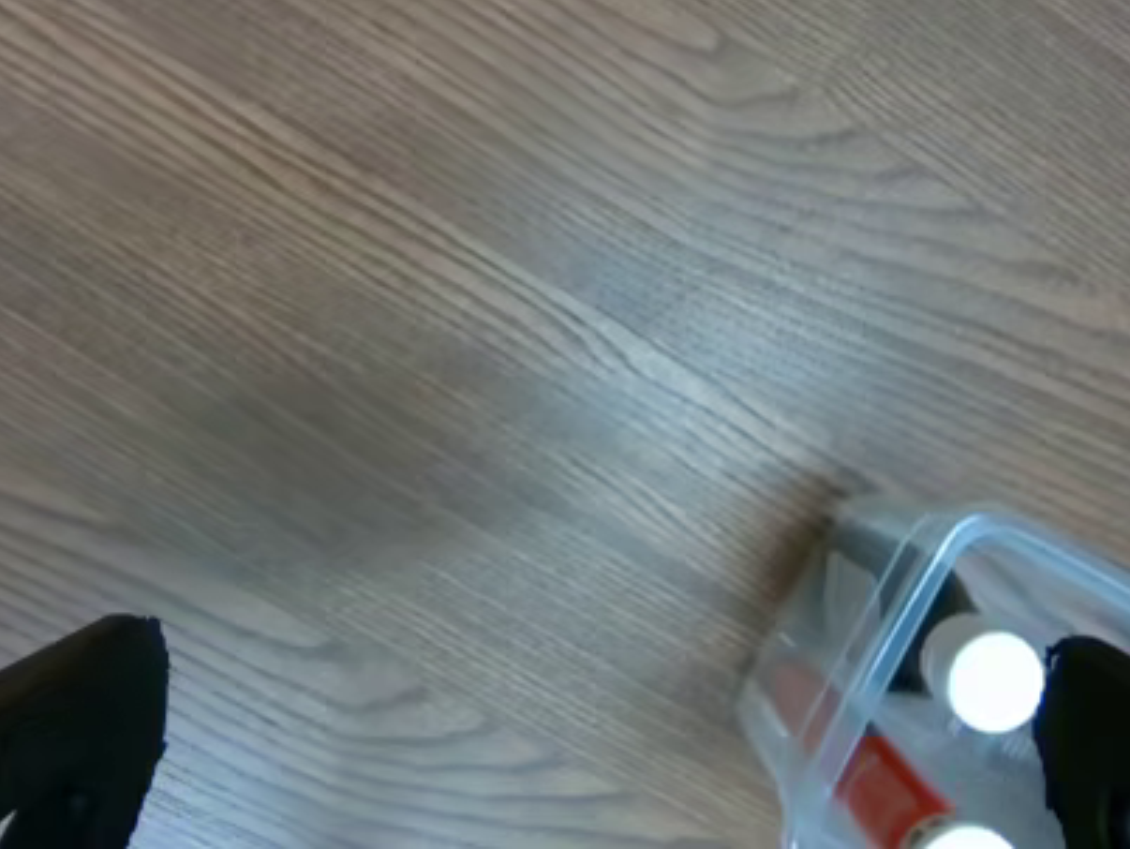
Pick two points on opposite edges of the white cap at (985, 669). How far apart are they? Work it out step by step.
Physical size ≈ 2.9 cm
Edge pixels: (948, 707), (1020, 635)
Size in the image = √((1020 - 948)² + (707 - 635)²) = 102 px
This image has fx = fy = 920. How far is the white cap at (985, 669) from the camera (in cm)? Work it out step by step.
Distance = focal length × physical size / size in the image = 920 × 2.9 / 102 = 26.2 cm
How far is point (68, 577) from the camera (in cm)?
33.7
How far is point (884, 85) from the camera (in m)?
0.378
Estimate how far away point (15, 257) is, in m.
0.332
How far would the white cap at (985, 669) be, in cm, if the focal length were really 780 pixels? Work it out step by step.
Distance = focal length × physical size / size in the image = 780 × 2.9 / 102 = 22.2 cm
